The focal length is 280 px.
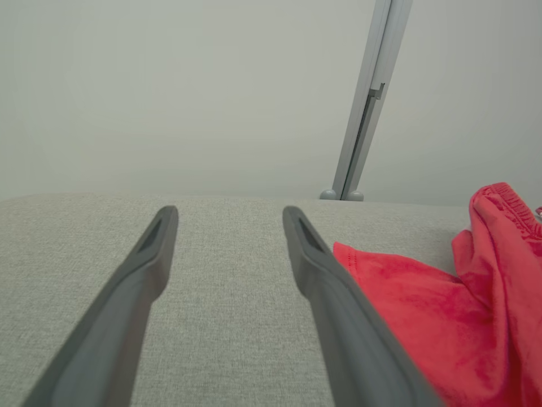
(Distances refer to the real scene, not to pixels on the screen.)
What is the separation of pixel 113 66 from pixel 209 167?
0.995ft

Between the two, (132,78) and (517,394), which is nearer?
(517,394)

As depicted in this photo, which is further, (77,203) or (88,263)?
(77,203)

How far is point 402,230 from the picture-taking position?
1.182 feet

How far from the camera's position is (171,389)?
169 mm

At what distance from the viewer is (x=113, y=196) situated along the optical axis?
0.393m

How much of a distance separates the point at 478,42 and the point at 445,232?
18.55 inches

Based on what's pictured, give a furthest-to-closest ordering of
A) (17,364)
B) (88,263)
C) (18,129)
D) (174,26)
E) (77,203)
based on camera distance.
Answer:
(18,129) > (174,26) > (77,203) > (88,263) > (17,364)

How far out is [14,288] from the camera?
0.216 metres

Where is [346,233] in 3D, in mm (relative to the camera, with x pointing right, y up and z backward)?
(89, -35, -344)

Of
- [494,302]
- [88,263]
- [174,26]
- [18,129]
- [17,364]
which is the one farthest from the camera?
[18,129]

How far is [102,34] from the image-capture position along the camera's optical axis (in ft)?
1.675

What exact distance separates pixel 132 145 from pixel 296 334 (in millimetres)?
601

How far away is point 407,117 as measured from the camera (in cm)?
65.7

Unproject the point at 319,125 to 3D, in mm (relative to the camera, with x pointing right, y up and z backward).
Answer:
(110, 179, -648)

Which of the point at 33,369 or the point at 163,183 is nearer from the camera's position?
the point at 33,369

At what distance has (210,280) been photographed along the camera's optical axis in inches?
9.88

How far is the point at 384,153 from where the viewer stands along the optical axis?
2.293 ft

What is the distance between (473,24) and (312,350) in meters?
0.696

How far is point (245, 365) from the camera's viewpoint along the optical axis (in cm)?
18.9

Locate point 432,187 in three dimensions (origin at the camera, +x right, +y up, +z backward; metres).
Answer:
(0.413, 0.042, -0.758)

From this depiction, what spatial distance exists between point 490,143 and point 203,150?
69.0cm

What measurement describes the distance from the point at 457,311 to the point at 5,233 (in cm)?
45.6
